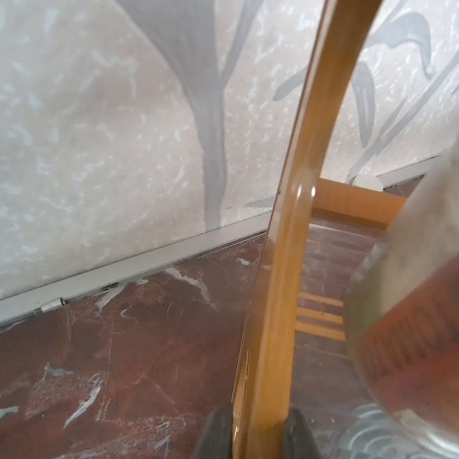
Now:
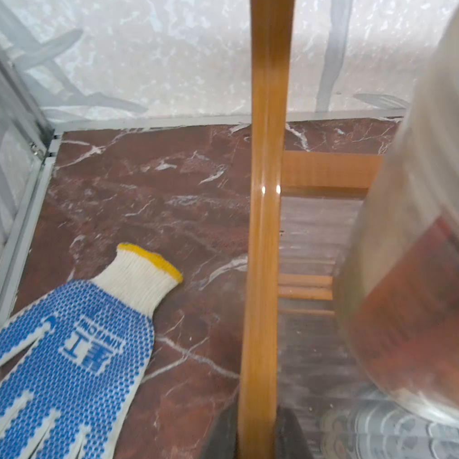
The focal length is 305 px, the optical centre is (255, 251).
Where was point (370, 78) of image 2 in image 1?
[260, 185]
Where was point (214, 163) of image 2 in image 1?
[82, 376]
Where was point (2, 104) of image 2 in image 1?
out of view
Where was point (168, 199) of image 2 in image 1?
out of view
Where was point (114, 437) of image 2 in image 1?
out of view
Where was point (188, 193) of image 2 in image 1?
[48, 456]
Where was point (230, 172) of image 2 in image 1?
[112, 384]
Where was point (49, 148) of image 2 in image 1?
out of view
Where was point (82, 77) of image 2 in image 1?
out of view
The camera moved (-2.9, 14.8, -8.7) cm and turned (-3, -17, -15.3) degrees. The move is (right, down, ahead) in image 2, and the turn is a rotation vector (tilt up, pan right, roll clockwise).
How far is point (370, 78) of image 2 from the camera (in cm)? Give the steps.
Match in image 1: (260, 185)
Lens distortion: small, but non-square pixels can throw off triangulation
Depth ~ 40.7 cm
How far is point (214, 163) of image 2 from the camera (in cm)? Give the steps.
Match in image 1: (82, 376)
Lens distortion: small, but non-square pixels can throw off triangulation
Depth ~ 36.3 cm
